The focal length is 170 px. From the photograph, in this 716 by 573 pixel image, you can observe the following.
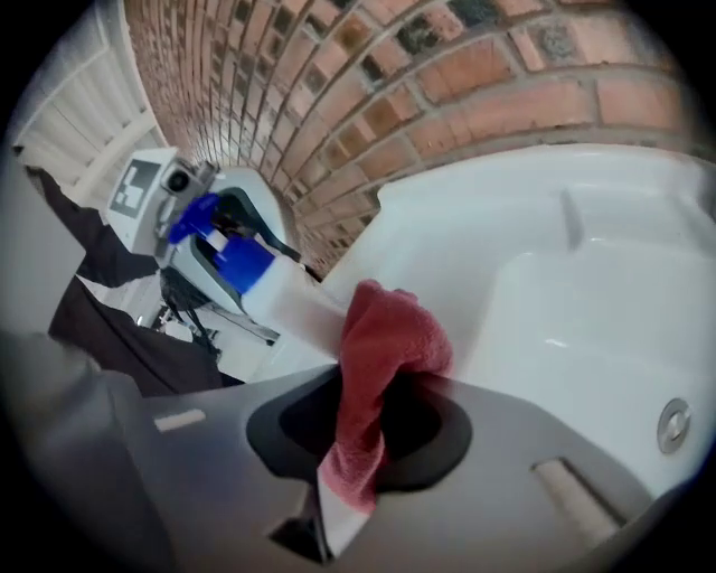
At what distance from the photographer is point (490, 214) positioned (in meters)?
0.159

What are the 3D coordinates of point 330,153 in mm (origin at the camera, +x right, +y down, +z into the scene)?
(-63, -269, 304)

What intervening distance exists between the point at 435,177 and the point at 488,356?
0.792 ft

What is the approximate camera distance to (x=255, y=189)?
9.9 cm

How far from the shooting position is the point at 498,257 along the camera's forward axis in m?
0.130

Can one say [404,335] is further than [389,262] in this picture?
No

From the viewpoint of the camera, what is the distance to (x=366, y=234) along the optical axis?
0.917 feet

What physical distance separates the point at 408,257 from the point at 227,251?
193 mm

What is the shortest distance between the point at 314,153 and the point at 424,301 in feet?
1.271

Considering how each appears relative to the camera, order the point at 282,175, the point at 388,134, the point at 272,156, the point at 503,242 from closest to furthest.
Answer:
the point at 503,242 < the point at 388,134 < the point at 272,156 < the point at 282,175

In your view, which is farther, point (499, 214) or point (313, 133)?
point (313, 133)

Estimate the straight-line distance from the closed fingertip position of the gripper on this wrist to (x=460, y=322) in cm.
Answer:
9.5

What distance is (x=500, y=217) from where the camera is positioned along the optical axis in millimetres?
147

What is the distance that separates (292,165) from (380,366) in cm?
52.3

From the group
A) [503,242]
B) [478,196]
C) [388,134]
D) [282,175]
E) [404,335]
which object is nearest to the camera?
[404,335]

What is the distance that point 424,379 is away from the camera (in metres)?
0.072

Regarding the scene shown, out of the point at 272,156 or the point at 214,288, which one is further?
the point at 272,156

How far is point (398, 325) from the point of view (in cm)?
8.3

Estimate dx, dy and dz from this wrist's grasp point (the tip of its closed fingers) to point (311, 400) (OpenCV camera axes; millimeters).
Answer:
(-14, -2, -45)

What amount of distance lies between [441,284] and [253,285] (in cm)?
16.2

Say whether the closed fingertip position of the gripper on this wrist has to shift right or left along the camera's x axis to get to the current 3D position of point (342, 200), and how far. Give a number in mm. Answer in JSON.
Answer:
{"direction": "left", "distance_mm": 39}

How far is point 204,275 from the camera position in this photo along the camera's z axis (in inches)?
3.72

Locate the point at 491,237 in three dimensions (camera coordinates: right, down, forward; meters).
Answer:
(0.135, -0.045, 0.145)

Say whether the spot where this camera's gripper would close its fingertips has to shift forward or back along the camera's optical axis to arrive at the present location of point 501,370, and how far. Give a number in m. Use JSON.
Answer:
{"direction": "back", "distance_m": 0.021}

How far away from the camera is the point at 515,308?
0.100 meters

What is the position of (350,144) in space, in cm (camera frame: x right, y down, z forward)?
(-1.8, -25.3, 26.2)

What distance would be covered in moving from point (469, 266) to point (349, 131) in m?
0.293
